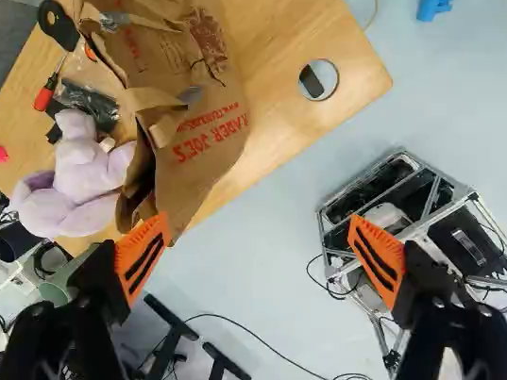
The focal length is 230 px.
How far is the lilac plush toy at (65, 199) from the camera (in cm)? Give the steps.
Real size ~ 23.2 cm
Endpoints: (44, 237), (97, 143)
Apparent size = sqrt((97 - 44)**2 + (237 - 143)**2) = 108 px
Depth = focal length * real size / apparent size = 230 * 23.2 / 108 = 49.4 cm
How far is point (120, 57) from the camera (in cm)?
22.4
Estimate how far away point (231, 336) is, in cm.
192.5
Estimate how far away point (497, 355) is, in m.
0.081
